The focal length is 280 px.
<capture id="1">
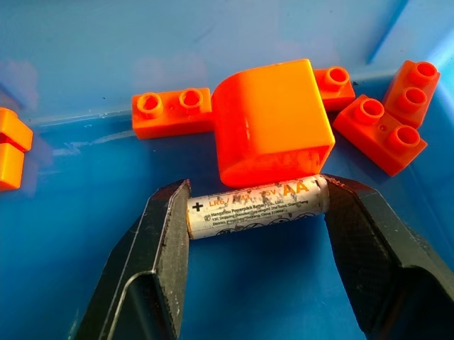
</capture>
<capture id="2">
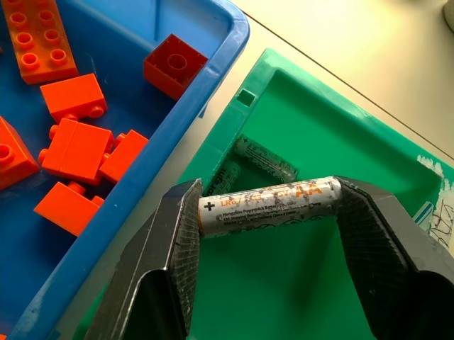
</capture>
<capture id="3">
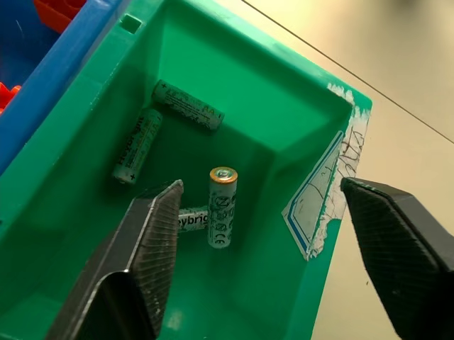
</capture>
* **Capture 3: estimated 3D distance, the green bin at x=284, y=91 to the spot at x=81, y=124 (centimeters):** 10.5
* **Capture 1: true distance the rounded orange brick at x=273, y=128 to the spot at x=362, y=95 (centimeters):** 5.4
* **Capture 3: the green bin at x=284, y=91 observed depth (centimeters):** 15.6
